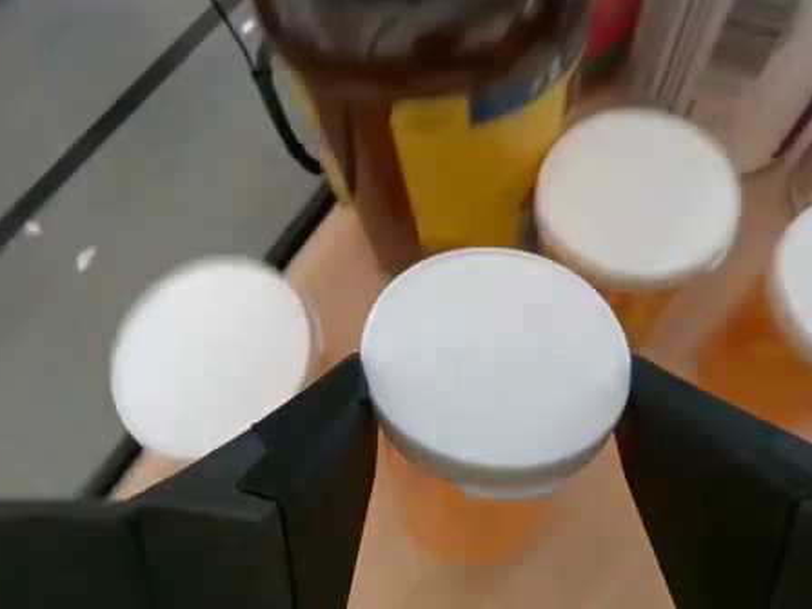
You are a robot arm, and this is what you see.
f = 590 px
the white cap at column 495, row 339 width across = 1.7 in
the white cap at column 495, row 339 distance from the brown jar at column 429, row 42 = 2.2 in
